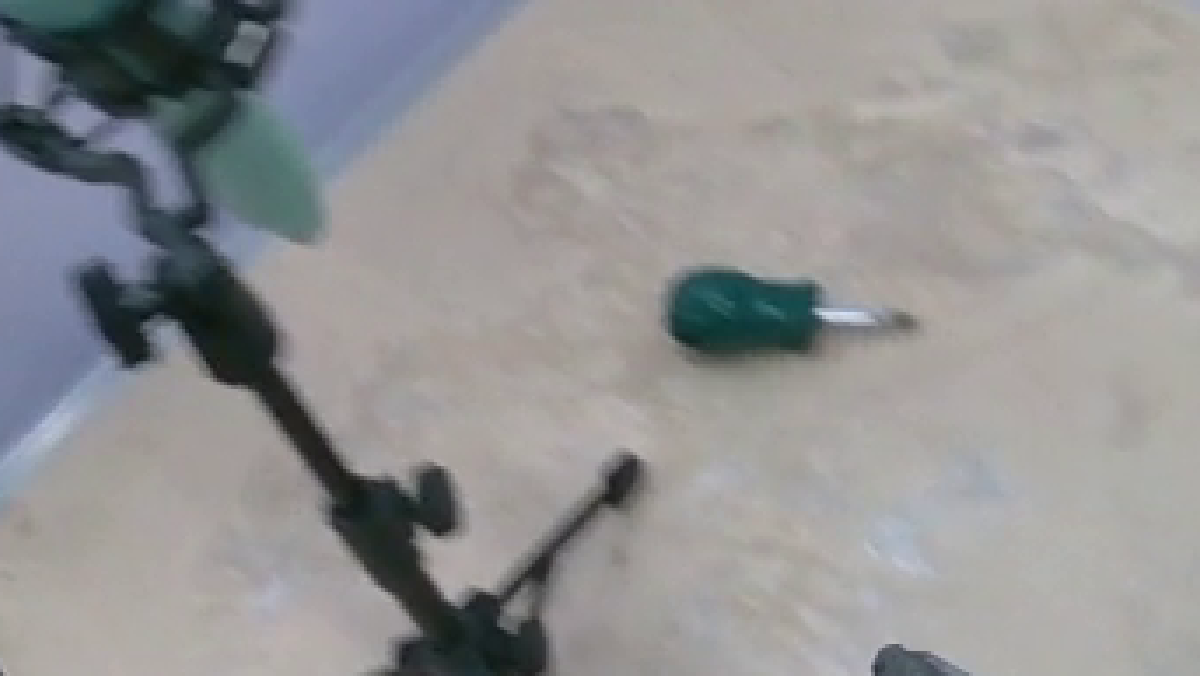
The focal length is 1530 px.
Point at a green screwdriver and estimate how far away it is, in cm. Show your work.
Pixel: (729, 309)
Opposite edges: (666, 311), (893, 311)
Size in pixels = 893 - 666 = 227 px
True size: about 9.2 cm
Depth = focal length * true size / size in pixels = 1530 * 9.2 / 227 = 62.0 cm
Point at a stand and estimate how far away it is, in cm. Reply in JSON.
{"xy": [474, 649], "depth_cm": 50.8}
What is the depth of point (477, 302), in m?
0.68
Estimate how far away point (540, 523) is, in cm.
60.9
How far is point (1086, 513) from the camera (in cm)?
53.6
